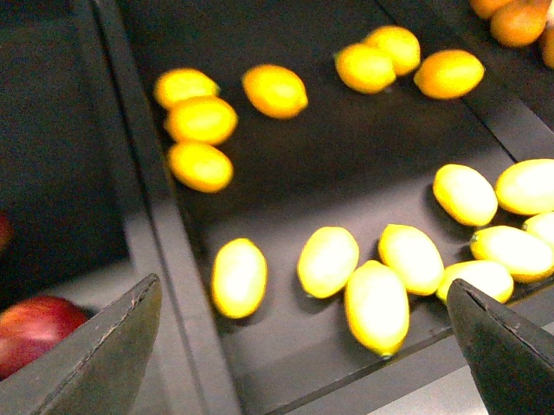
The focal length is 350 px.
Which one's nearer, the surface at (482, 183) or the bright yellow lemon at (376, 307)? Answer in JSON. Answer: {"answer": "bright yellow lemon at (376, 307)"}
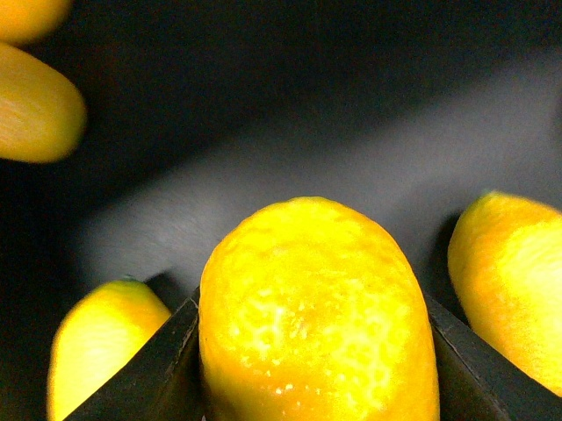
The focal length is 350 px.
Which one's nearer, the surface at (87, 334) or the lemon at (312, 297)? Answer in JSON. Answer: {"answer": "lemon at (312, 297)"}
